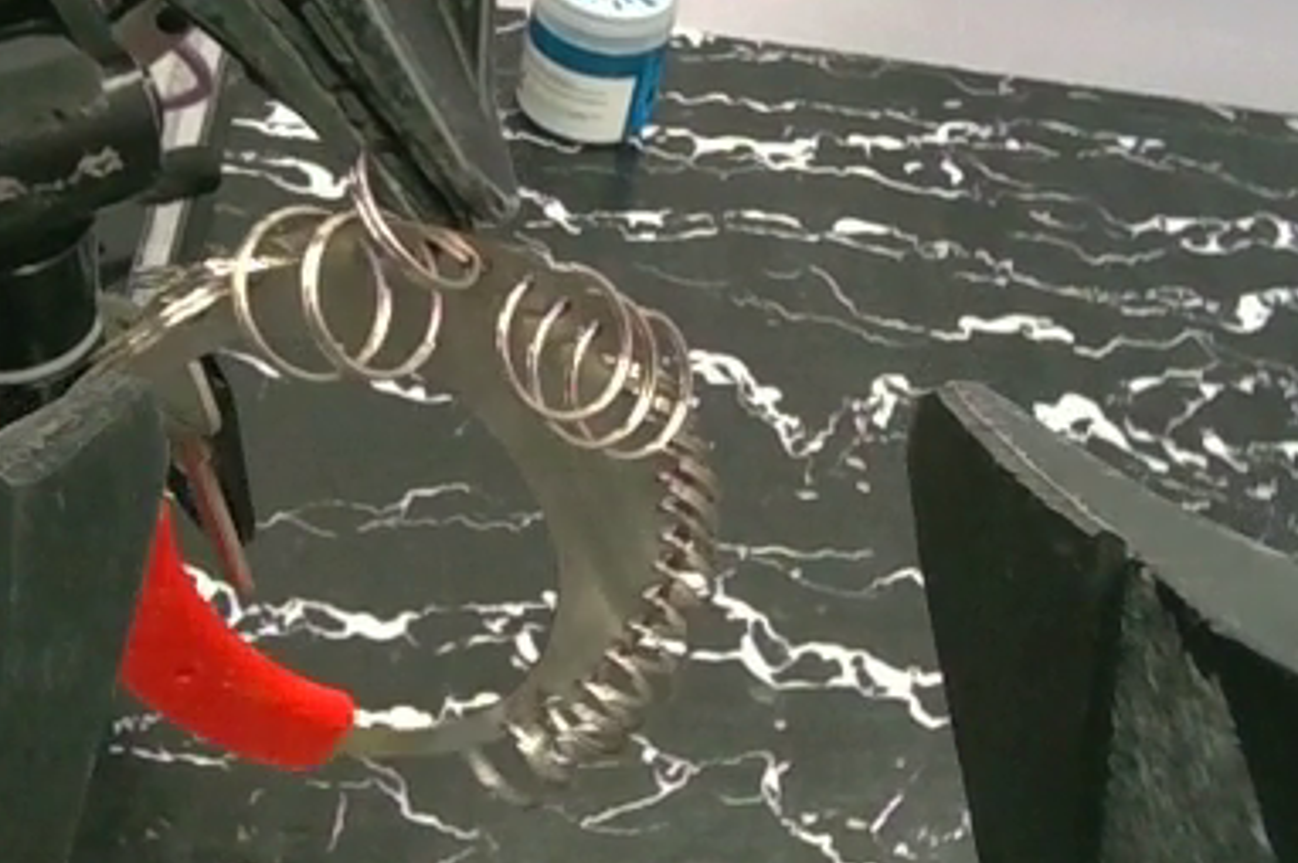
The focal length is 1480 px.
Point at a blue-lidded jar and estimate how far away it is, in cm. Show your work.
Location: (599, 18)
Opposite edges: (528, 26), (660, 60)
Apparent size = sqrt((660 - 528)^2 + (60 - 26)^2) = 136 px
Real size: about 6.0 cm
Depth = focal length * real size / apparent size = 1480 * 6.0 / 136 = 65.3 cm
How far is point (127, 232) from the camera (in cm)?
55.9
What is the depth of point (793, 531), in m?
0.527
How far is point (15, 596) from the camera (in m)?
0.109
